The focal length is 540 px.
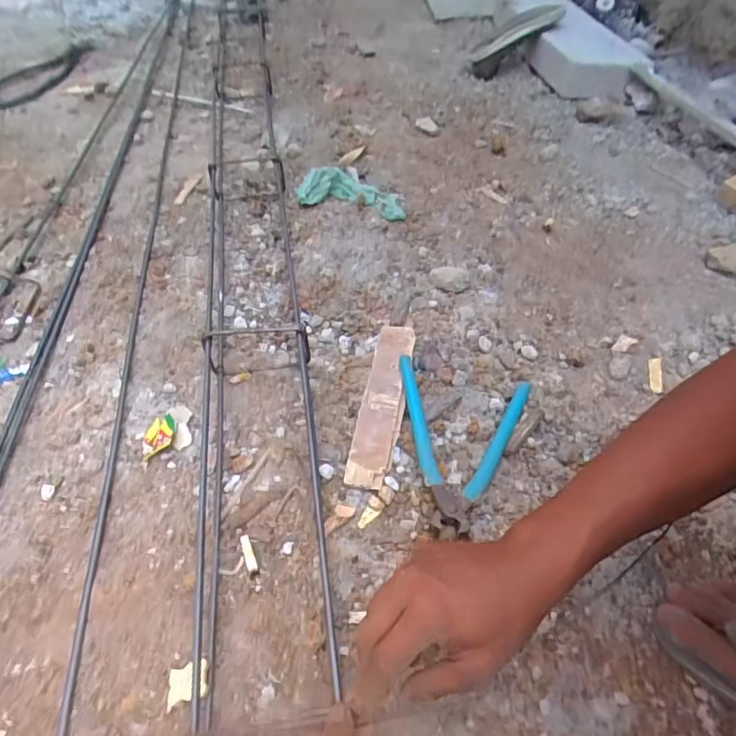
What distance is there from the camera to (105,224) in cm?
87.2

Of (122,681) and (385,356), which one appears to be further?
(385,356)

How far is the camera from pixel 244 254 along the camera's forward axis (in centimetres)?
82.5

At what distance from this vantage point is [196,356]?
666 mm

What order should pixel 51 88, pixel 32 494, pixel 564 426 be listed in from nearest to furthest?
pixel 32 494
pixel 564 426
pixel 51 88

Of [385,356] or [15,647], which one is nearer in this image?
[15,647]

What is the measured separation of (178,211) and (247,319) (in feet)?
1.054

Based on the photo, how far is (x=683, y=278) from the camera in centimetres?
81.1

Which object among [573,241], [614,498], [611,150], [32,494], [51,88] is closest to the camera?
[614,498]

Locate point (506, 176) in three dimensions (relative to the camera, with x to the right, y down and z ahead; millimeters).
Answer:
(251, -348, 980)

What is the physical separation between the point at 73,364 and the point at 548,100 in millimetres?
1054

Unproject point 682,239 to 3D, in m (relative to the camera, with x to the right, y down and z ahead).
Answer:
(0.511, -0.208, 0.875)

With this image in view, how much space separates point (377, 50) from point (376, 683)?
1.469 m

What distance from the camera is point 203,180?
96.2 centimetres

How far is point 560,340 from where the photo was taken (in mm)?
730

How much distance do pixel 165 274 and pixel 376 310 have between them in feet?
1.026

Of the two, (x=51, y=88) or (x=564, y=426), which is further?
(x=51, y=88)

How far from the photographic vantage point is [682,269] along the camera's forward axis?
0.823 metres

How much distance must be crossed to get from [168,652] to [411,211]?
2.364ft

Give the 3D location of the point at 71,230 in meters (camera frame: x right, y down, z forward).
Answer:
(-0.476, -0.221, 0.864)

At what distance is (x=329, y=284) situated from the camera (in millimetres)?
761

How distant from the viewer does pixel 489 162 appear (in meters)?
1.004

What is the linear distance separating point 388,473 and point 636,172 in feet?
2.642
